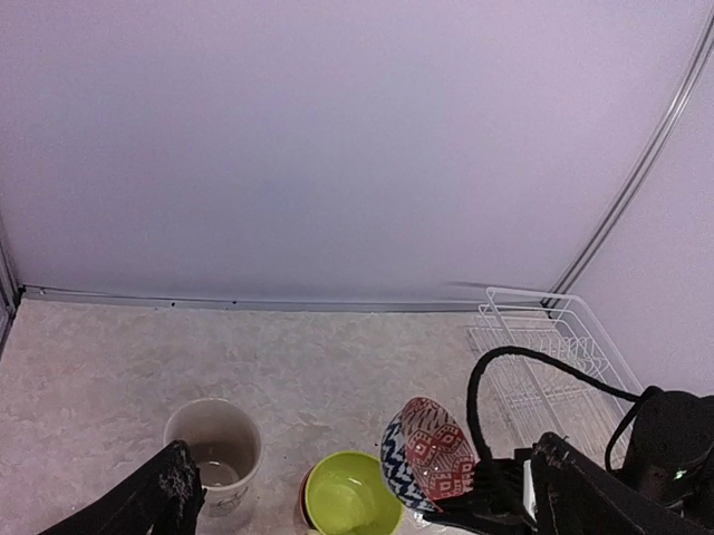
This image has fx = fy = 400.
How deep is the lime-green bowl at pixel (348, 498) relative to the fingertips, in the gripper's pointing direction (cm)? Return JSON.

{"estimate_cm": 18.1}

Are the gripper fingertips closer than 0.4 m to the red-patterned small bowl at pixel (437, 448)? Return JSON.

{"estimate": true}

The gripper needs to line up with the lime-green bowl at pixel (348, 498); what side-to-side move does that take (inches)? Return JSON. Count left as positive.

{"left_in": 0.5}

